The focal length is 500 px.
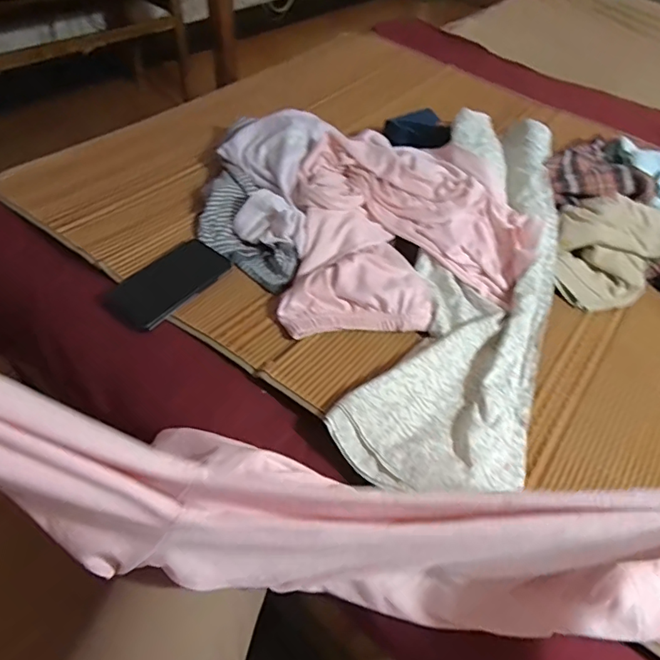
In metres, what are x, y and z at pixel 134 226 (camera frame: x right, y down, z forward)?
(-0.281, -0.148, 0.718)

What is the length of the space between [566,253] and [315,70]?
650 mm

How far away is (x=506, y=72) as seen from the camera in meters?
1.349

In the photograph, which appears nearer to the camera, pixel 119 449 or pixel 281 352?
pixel 119 449

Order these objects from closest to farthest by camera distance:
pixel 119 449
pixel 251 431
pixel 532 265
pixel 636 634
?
pixel 119 449
pixel 636 634
pixel 251 431
pixel 532 265

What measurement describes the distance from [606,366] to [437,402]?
0.245m

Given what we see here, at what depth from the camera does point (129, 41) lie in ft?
5.361

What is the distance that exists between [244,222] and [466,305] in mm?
331

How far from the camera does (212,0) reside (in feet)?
4.577

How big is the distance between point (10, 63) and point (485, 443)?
1.683 meters

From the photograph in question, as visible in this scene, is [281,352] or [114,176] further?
[114,176]

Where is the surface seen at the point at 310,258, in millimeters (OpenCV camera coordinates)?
(-26, -97, 679)

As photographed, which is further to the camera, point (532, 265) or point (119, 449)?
point (532, 265)

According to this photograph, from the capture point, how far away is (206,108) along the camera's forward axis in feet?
3.013

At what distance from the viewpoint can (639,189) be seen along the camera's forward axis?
78.5 centimetres

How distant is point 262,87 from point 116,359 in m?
0.655

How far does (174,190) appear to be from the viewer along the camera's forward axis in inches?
30.97

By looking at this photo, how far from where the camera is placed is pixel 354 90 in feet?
3.515

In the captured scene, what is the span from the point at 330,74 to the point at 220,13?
0.597m

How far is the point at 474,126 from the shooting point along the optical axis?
2.514 ft

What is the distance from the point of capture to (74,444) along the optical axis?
0.302 m

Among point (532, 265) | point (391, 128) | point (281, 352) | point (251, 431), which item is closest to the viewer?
point (251, 431)

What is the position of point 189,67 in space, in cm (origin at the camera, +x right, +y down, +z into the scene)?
(-48.6, -90.9, 172.5)
